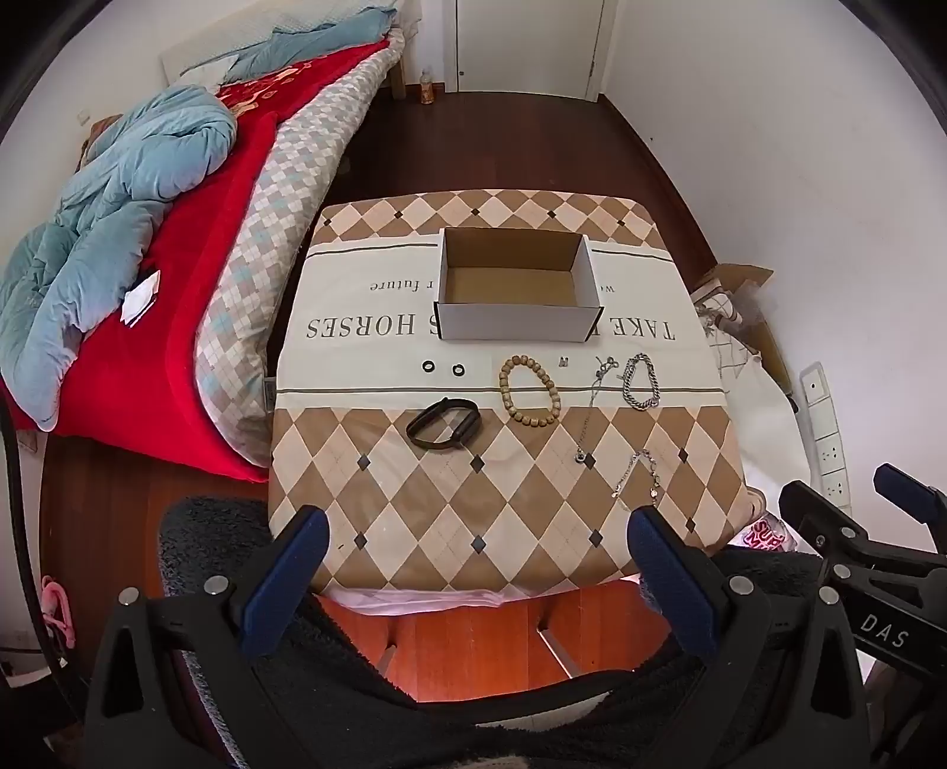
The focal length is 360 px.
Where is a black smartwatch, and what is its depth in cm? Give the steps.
Pixel: (468, 428)
Edges: (418, 446), (474, 404)
Apparent size = √((474 - 418)² + (446 - 404)²) = 70 px
True size ≈ 7.4 cm
Distance = focal length · true size / apparent size = 360 · 7.4 / 70 = 38.1 cm
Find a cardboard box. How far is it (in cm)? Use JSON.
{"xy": [504, 284], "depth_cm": 45.6}
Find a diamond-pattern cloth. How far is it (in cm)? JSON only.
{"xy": [311, 142], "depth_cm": 60.7}
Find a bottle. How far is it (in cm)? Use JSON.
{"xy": [425, 97], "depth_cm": 149.2}
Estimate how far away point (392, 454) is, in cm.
37.3
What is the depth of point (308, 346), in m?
0.419
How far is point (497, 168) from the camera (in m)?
1.248
